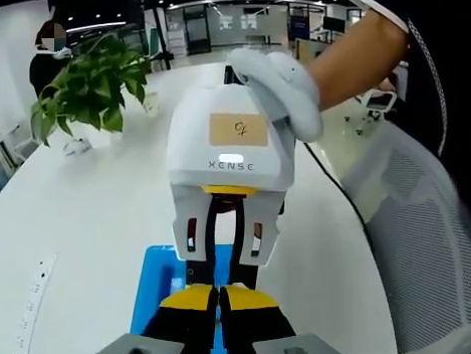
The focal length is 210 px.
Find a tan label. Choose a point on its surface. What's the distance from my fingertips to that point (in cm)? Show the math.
Where the fingertips would meet: pixel (223, 289), depth ≈ 11.6 cm
Tan label: pixel (231, 129), depth ≈ 9.0 cm
Forward = object depth − fingertip depth = 9.0 − 11.6 = -2.6 cm
Right of the fingertips ≈ 0.3 cm
Down from the fingertips ≈ -8.5 cm
Distance = √(forward² + right² + down²) = √((-2.6)² + 0.3² + (-8.5)²) = 8.9 cm
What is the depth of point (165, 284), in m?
0.27
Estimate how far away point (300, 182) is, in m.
0.40
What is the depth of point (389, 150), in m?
0.28
